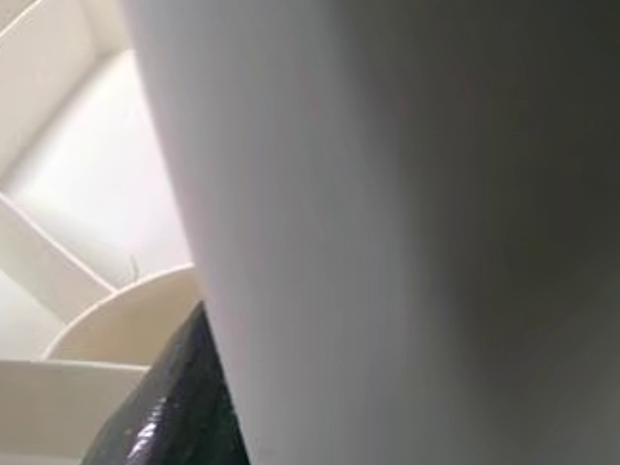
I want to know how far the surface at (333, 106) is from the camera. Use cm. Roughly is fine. 5 cm
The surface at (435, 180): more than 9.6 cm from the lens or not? Nope
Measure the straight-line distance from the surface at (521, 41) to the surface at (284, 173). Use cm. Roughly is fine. 2 cm
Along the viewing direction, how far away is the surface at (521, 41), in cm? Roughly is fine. 4 cm
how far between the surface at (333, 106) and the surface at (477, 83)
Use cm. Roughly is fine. 1 cm
